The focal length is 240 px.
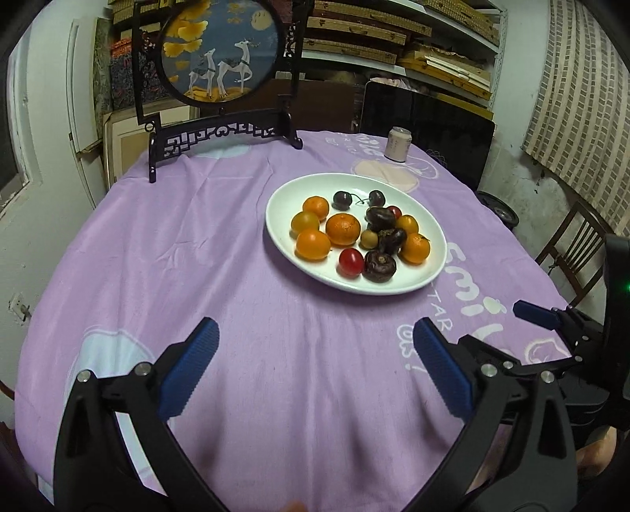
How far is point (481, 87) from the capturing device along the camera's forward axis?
3.402 ft

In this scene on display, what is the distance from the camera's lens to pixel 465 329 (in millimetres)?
241

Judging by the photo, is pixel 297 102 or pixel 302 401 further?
pixel 297 102

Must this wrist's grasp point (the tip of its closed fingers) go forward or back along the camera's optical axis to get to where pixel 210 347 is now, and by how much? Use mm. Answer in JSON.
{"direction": "back", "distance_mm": 29}

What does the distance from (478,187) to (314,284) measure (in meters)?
1.799

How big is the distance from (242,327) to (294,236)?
140mm

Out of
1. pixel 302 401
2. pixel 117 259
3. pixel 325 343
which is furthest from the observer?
pixel 117 259

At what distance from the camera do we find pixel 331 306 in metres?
0.254

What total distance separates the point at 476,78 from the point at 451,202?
4.505ft

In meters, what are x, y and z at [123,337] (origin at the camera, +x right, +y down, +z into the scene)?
(-0.194, 0.088, 0.175)

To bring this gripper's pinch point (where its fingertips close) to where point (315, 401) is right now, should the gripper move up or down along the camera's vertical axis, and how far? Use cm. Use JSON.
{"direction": "down", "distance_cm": 9.2}

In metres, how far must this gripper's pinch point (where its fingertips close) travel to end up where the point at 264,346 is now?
0.106

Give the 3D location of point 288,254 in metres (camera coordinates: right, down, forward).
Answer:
(-0.028, 0.004, 0.251)

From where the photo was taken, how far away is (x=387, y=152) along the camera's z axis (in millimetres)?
615

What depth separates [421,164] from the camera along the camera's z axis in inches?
24.19

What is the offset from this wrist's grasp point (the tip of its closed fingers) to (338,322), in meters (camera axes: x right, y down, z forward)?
(0.024, 0.039, 0.109)

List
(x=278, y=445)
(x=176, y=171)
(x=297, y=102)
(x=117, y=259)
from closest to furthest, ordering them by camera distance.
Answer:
1. (x=278, y=445)
2. (x=117, y=259)
3. (x=176, y=171)
4. (x=297, y=102)

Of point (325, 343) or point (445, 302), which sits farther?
point (445, 302)

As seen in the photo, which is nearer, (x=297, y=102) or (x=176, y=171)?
(x=176, y=171)

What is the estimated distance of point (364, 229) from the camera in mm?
349

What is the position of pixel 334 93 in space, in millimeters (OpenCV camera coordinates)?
(100, -823, 1081)

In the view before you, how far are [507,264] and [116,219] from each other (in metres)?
0.692

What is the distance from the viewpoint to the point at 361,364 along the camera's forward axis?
0.207 meters

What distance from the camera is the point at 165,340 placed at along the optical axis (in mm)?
188

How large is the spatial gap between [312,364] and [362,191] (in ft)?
1.004

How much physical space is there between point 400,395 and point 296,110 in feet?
4.200

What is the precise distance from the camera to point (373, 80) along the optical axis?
3.518 ft
